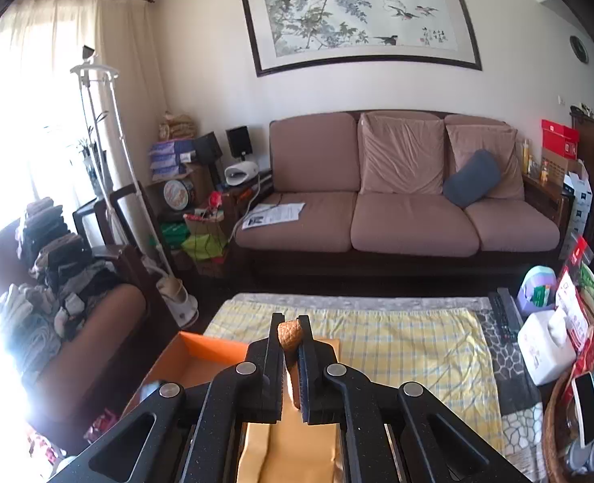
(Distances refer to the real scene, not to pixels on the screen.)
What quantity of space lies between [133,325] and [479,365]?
1146 millimetres

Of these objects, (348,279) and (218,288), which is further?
(218,288)

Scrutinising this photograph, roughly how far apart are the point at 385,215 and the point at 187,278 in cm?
133.3

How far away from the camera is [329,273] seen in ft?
3.983

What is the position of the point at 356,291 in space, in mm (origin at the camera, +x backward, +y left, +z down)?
(-1213, -301, 249)

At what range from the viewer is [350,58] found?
131.6cm

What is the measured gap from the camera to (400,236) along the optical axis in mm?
1011

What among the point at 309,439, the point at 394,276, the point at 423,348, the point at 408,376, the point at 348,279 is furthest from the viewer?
the point at 348,279

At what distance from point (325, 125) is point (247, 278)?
107.2 centimetres

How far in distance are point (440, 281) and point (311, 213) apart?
29.56 inches

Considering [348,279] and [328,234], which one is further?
[348,279]

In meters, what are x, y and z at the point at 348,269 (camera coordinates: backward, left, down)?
(-1.163, -0.249, 0.130)

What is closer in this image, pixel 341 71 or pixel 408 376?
pixel 408 376

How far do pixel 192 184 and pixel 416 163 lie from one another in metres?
1.483

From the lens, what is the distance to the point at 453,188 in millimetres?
1182

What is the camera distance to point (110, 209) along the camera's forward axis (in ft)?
2.790

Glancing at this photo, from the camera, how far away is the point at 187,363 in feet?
1.667

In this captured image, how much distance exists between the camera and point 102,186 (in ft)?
2.649

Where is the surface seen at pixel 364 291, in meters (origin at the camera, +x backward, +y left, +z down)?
(-1.196, -0.341, 0.248)

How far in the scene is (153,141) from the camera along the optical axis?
1591 millimetres

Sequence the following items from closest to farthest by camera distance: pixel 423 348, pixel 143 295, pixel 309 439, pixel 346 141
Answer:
pixel 309 439
pixel 423 348
pixel 143 295
pixel 346 141

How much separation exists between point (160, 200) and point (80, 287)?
3.817ft

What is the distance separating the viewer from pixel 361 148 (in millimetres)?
1408
